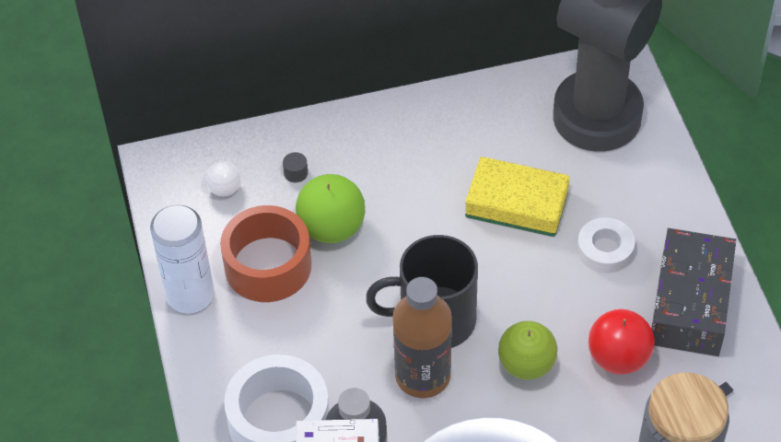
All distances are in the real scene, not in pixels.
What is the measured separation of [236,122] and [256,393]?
1.236 feet

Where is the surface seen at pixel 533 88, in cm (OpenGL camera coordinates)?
(17.0, 15.7, -202.4)

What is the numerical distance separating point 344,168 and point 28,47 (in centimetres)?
150.4

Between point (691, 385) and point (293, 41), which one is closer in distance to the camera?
point (691, 385)

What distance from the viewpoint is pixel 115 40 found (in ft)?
6.442

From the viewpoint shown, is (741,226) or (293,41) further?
(741,226)

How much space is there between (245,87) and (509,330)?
0.516 meters

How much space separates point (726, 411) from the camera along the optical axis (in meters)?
1.607

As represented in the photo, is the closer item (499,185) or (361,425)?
(361,425)

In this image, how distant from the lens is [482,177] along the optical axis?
1909mm

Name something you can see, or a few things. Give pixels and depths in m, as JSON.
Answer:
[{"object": "bottle", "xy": [422, 340], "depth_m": 1.688}, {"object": "mug", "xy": [448, 275], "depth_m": 1.835}]

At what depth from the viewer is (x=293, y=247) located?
189.6cm

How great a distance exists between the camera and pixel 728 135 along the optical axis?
312.2 cm

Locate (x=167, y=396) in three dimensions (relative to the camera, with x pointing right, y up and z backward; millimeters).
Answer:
(-369, -290, -2823)

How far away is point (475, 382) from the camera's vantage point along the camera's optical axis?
178.8 cm

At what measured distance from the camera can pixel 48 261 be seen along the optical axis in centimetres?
299.0

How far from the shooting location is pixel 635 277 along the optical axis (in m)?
1.862

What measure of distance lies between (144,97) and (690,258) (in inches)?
26.94
